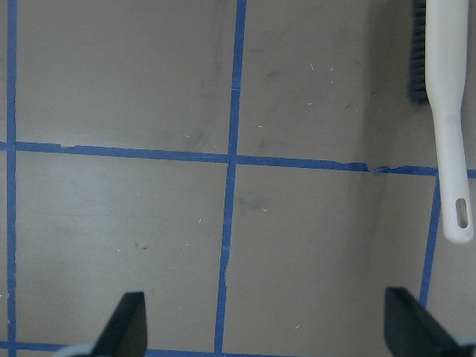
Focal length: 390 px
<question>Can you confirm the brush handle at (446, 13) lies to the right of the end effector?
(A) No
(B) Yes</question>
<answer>B</answer>
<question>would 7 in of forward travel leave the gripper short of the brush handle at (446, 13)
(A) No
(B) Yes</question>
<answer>B</answer>
